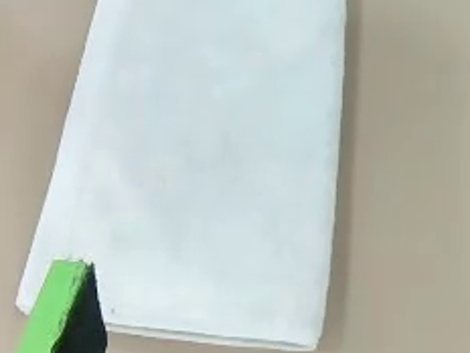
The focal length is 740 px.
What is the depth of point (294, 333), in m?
0.376
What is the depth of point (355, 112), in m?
0.461
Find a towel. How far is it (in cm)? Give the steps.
Pixel: (195, 169)
Edge pixels: (78, 77), (342, 109)
Apparent size = √((342 - 78)² + (109 - 77)²) = 266 px
Actual size ≈ 17.0 cm
Depth = focal length × actual size / apparent size = 740 × 17.0 / 266 = 47.3 cm
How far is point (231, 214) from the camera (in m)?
0.416
